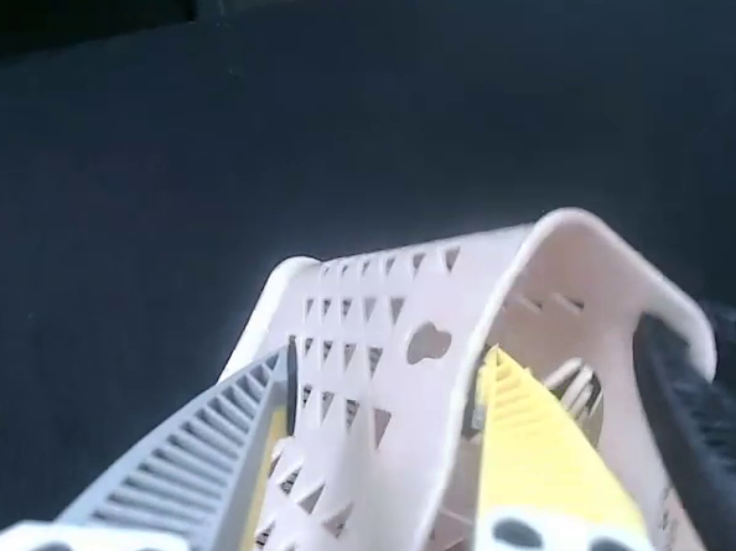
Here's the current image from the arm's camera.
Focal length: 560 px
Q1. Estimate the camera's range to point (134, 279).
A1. Looks like 11.5 in.

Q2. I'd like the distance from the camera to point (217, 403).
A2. Somewhere near 4.2 in.

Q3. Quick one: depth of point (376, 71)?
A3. 13.5 in, roughly.

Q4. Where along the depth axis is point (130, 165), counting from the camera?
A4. Estimated at 12.2 in.

